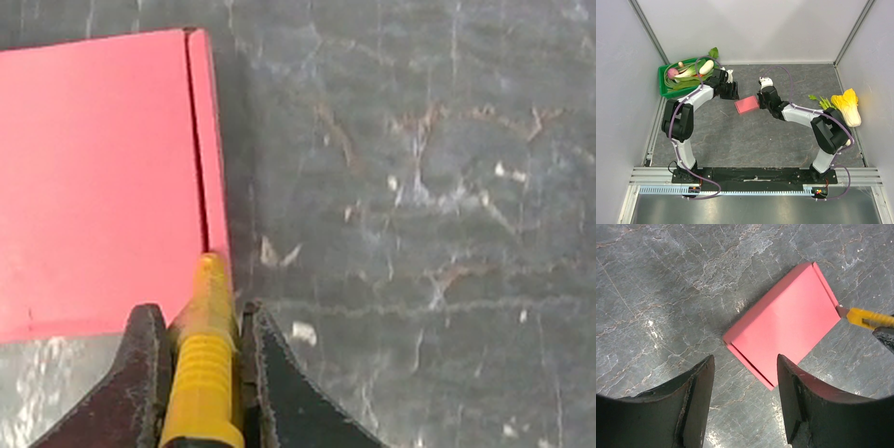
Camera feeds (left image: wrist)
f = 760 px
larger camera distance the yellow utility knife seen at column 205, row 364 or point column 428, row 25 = Point column 428, row 25
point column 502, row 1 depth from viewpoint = 234 mm
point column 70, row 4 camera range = 233 mm
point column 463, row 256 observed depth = 226 mm
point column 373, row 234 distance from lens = 226 mm
